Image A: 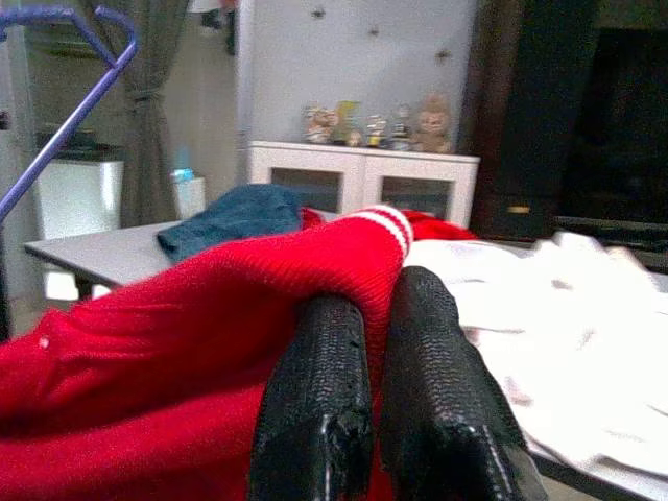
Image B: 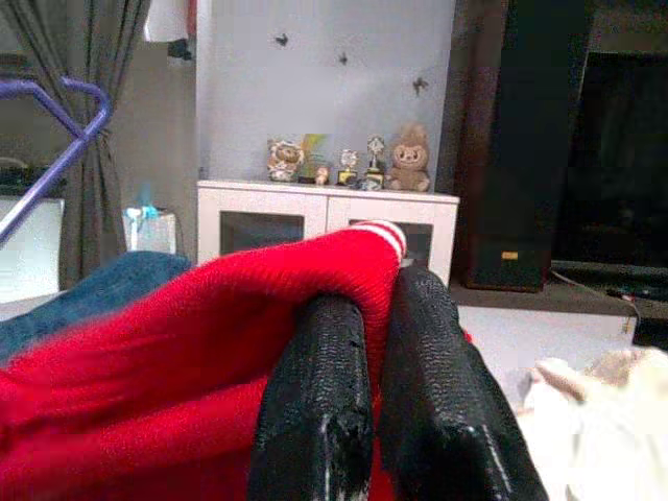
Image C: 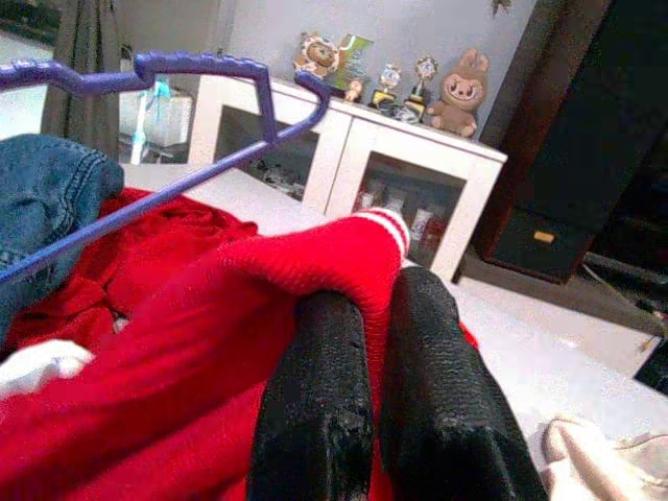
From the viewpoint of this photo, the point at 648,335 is 102.7 cm away.
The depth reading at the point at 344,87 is 119.9 cm.
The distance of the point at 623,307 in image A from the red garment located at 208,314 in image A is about 48.6 cm.
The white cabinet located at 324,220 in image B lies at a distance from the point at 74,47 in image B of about 99.7 cm.
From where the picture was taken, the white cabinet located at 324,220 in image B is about 113.3 cm away.
